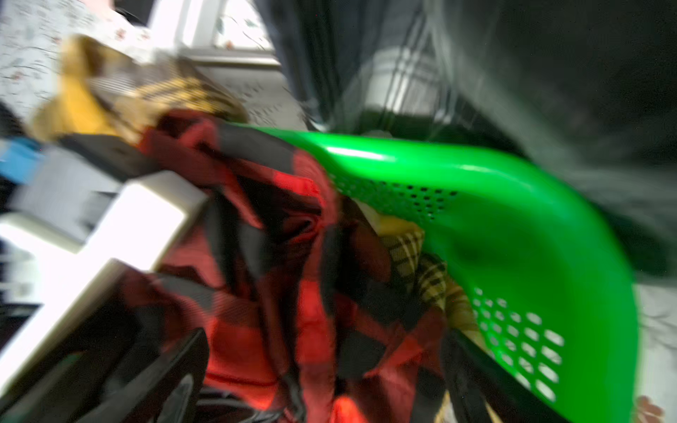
Prompt: In the wrist view, how should the gripper be shifted to sit in line with the green basket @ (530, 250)?
A: left: 9.6 cm, then up: 2.0 cm B: left: 9.6 cm, then down: 2.0 cm C: right: 9.6 cm, then down: 2.0 cm D: right: 9.6 cm, then up: 2.0 cm
Response: D: right: 9.6 cm, then up: 2.0 cm

Prompt: How far does the arm still need to advance before the fingertips are even with the green basket?
A: 1.9 cm B: 5.0 cm C: 8.1 cm D: 3.1 cm
Response: D: 3.1 cm

